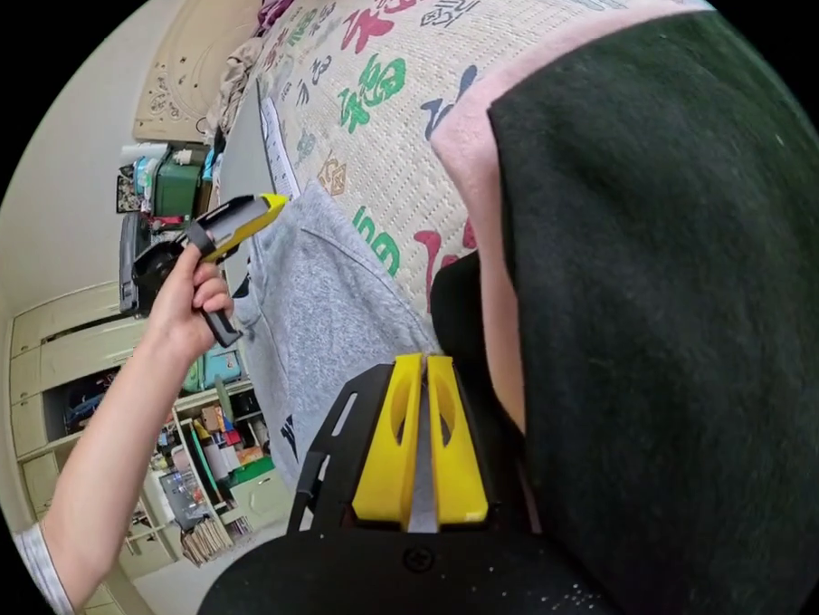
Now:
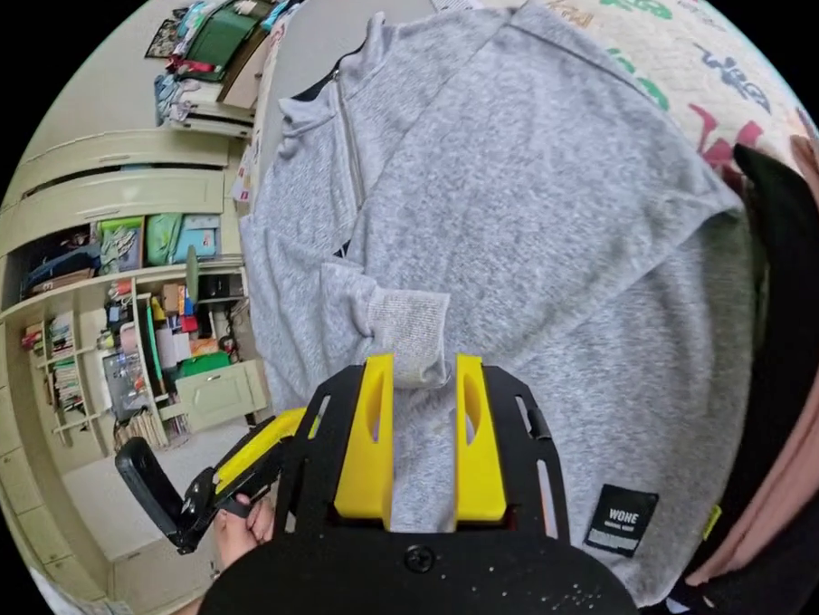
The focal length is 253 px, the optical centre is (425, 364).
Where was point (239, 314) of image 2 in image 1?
hidden
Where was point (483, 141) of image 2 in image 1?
[317, 348]
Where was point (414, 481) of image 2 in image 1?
hidden
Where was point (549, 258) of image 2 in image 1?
hidden
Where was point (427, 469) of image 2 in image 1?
hidden
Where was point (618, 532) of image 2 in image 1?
hidden
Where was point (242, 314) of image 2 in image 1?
hidden
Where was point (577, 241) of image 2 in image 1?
hidden
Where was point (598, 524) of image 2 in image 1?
hidden
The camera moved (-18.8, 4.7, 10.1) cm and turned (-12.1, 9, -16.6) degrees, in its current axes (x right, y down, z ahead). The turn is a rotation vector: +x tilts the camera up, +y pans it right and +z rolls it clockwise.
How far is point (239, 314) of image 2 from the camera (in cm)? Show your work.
Same point in image 1: hidden, so can't triangulate
Depth ≈ 166.2 cm
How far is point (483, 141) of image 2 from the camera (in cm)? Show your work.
Same point in image 1: (317, 348)
Lens distortion: too large to triangulate
Depth ≈ 13.8 cm
